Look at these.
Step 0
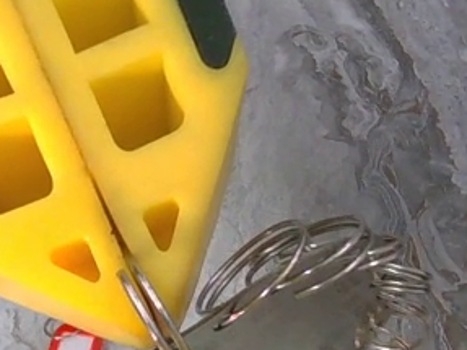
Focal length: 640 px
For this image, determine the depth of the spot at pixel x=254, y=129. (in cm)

36.0

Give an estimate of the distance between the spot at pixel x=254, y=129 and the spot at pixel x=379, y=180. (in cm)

7.5

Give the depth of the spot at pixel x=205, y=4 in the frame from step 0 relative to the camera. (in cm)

8.8

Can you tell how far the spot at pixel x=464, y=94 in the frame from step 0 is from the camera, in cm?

37.8

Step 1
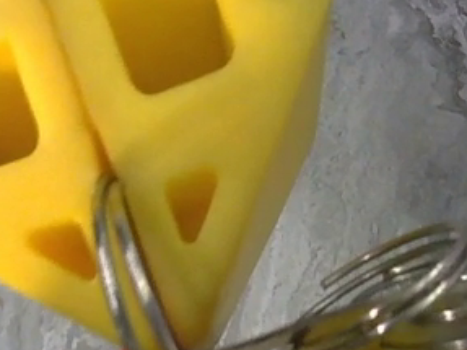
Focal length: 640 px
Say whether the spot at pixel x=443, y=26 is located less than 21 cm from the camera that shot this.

No.

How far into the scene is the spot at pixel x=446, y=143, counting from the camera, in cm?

31.9

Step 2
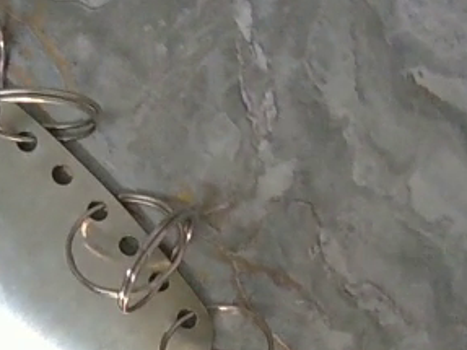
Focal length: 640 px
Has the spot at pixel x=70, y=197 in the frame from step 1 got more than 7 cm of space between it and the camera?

No.

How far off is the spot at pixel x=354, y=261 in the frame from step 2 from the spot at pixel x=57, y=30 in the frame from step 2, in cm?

7.5

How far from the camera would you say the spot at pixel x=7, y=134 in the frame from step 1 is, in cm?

6.6

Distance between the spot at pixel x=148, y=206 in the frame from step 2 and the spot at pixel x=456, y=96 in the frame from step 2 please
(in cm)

6.4

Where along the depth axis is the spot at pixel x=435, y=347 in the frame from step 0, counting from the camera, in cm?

27.2

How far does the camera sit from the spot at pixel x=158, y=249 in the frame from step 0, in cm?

8.5

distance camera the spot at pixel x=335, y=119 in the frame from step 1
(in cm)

33.3

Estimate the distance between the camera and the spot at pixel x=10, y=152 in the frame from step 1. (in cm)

6.9

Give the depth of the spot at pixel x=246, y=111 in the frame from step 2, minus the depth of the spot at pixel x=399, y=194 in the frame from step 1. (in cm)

-17.4

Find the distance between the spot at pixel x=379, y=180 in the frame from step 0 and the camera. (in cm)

33.6

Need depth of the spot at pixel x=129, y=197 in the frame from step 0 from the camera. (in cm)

8.2

